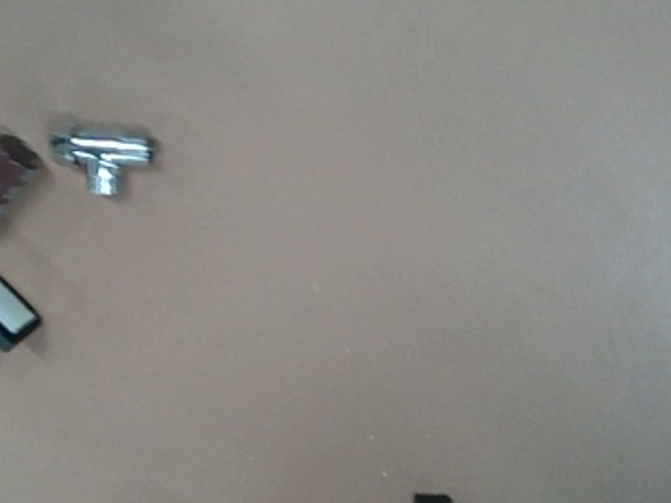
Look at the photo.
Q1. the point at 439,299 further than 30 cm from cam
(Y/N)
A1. Y

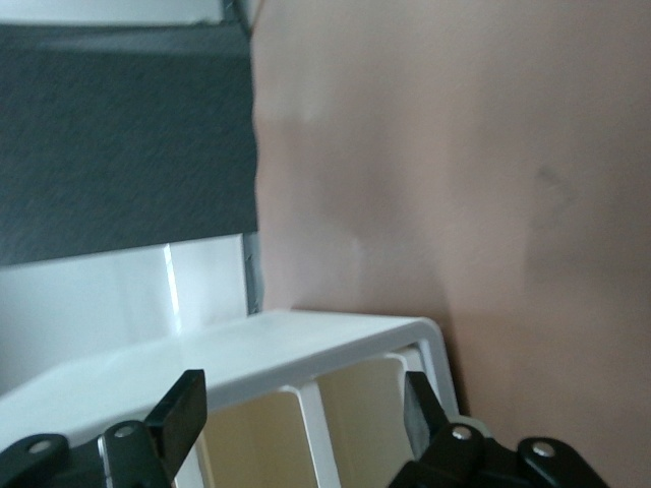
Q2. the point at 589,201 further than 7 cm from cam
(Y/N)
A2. Y

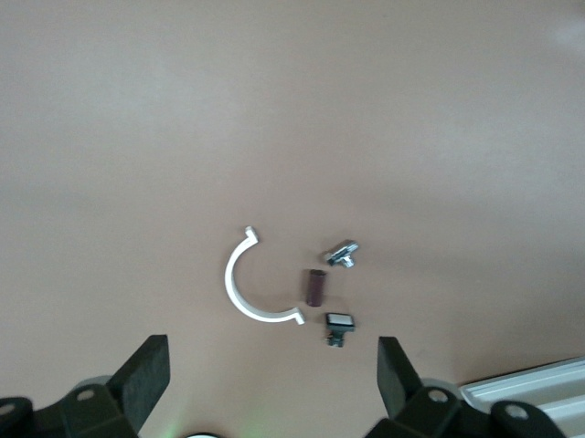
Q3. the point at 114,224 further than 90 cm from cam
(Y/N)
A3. N

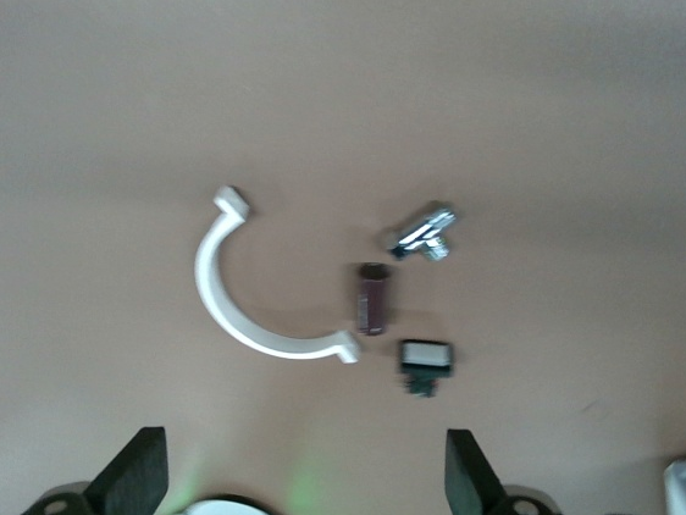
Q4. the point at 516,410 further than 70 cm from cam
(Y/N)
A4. N

